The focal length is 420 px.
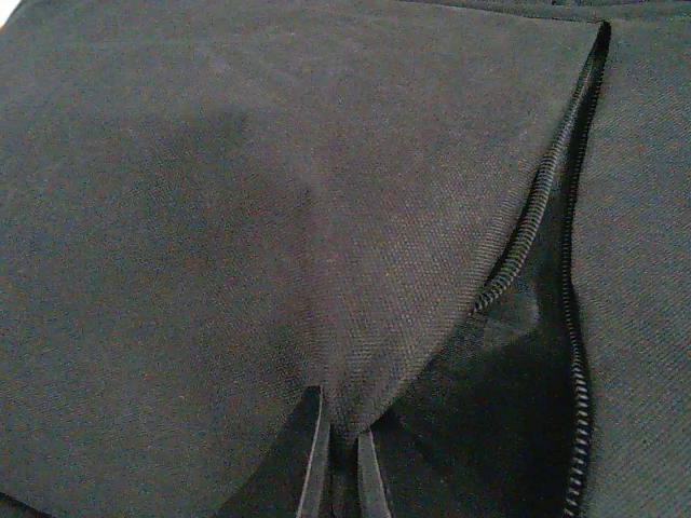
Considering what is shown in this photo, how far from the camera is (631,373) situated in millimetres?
103

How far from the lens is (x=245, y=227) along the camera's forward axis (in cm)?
17.4

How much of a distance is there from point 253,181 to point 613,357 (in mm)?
144

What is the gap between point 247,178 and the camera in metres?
0.184

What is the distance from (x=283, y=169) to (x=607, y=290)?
128mm

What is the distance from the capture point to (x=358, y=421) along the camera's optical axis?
0.081 m

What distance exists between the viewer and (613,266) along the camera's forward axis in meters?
0.124

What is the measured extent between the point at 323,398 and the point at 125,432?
88 mm

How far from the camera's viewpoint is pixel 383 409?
0.084m

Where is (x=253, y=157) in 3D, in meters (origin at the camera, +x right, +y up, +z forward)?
(-0.039, 0.047, 0.188)

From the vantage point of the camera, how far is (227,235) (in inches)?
6.85

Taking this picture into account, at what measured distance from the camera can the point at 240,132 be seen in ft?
0.645

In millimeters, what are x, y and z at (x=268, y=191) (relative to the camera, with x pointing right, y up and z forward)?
(-31, 30, 179)

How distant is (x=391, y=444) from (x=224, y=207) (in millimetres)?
138
